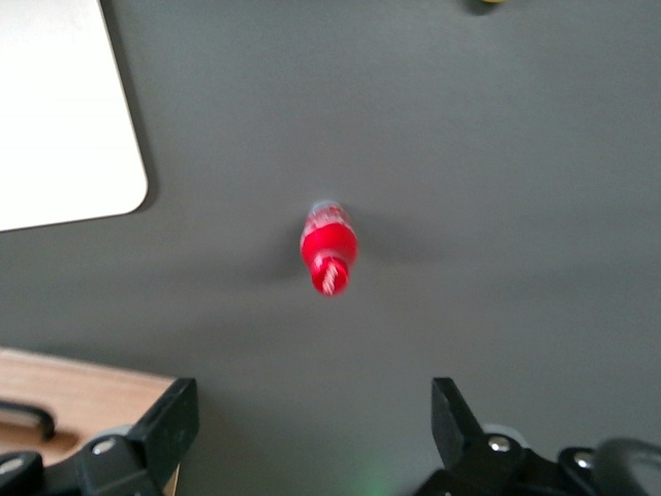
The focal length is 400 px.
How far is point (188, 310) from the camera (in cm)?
47.4
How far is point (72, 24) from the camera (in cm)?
38.4
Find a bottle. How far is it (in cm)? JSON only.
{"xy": [328, 243], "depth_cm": 33.0}
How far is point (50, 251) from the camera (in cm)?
44.5
